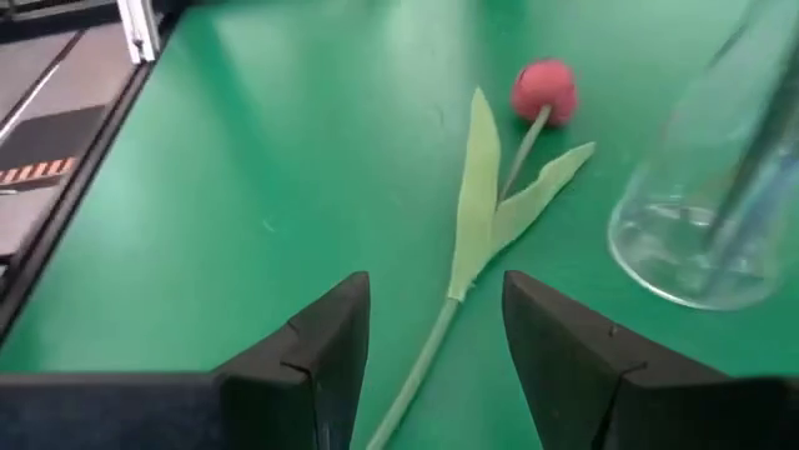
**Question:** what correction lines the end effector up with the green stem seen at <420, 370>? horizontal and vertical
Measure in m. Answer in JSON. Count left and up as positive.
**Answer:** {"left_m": 0.001, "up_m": -0.050}

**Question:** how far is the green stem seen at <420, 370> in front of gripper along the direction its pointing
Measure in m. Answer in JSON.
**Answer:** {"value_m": 0.028}

